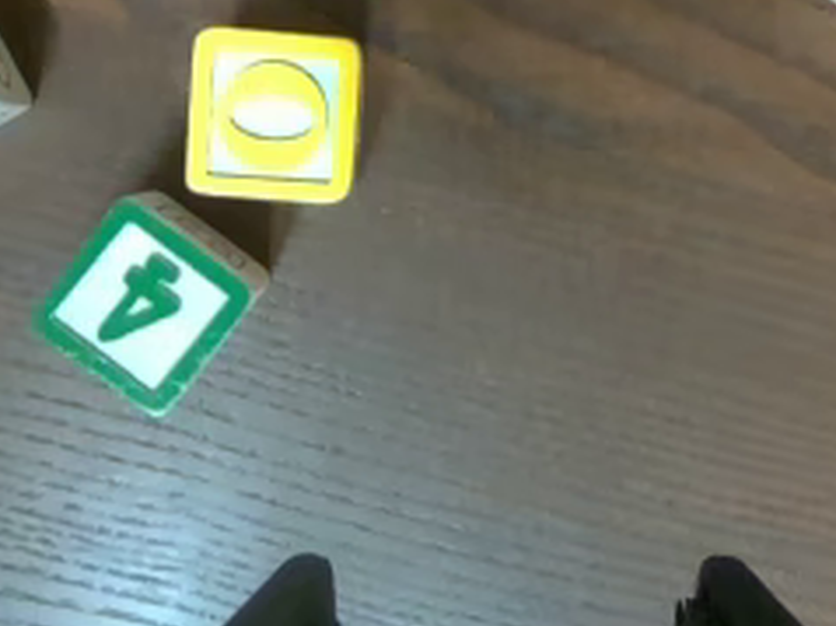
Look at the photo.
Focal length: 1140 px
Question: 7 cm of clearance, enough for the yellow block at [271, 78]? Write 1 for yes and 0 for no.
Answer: 1

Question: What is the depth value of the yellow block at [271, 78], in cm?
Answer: That's 20.4 cm.

